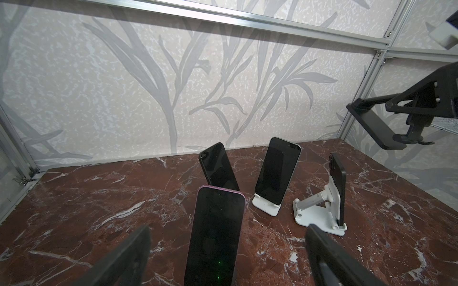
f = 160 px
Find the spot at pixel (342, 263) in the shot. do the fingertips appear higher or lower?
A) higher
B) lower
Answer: A) higher
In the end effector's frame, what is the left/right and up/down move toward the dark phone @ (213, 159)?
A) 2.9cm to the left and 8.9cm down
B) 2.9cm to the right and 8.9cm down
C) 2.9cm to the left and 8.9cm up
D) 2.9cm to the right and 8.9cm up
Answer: A) 2.9cm to the left and 8.9cm down
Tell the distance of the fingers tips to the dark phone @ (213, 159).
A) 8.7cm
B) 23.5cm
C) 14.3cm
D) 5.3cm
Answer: B) 23.5cm
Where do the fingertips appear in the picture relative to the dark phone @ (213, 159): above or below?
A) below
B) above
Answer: A) below
